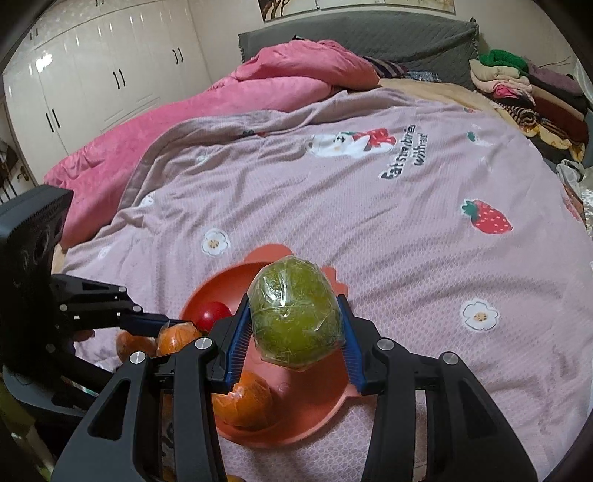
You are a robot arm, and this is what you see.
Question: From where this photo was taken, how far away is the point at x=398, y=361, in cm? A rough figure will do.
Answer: roughly 7 cm

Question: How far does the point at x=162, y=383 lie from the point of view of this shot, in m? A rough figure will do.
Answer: roughly 0.06 m

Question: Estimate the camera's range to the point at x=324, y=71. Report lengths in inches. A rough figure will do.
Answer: roughly 26 in

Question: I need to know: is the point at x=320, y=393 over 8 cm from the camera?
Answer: yes

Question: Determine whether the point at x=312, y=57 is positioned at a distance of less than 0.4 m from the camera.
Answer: no

